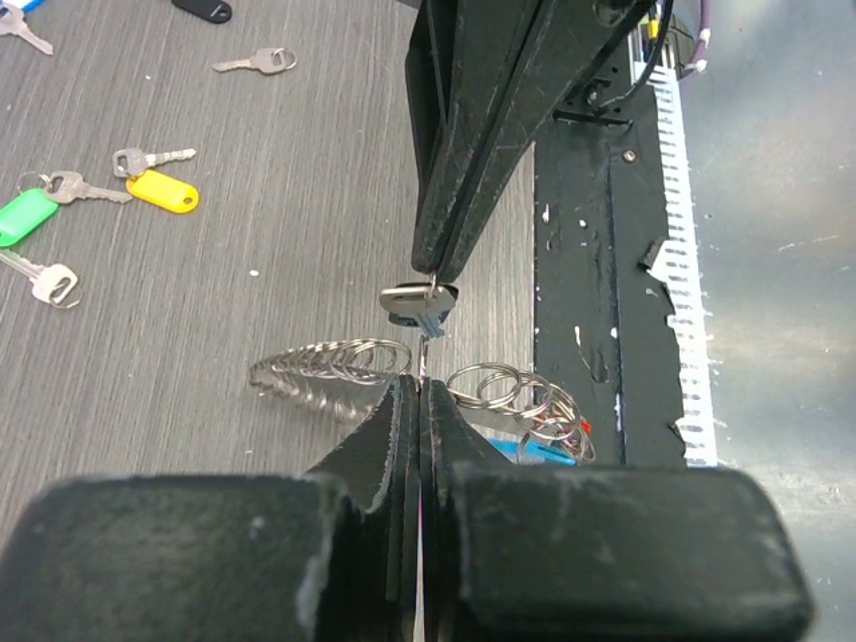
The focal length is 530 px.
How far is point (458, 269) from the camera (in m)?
0.150
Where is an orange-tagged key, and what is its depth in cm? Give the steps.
Position in the image: (155, 187)
Opposite edges: (132, 178), (195, 204)
Size in the image = sqrt((195 - 132)^2 + (204 - 178)^2) = 68 px
True size ≈ 4.5 cm
Depth = focal length * true size / size in the image = 530 * 4.5 / 68 = 35.1 cm
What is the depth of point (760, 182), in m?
0.426
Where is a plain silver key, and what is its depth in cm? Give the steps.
Position in the image: (269, 60)
Opposite edges: (225, 61), (296, 61)
Size in the image = 296 - 225 = 71 px
True size ≈ 5.2 cm
Depth = focal length * true size / size in the image = 530 * 5.2 / 71 = 38.8 cm
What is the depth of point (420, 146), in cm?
16.3
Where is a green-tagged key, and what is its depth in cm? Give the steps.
Position in the image: (31, 207)
Opposite edges: (10, 202), (32, 230)
Size in the image = sqrt((32 - 10)^2 + (230 - 202)^2) = 36 px
True size ≈ 2.2 cm
Depth = focal length * true size / size in the image = 530 * 2.2 / 36 = 32.4 cm
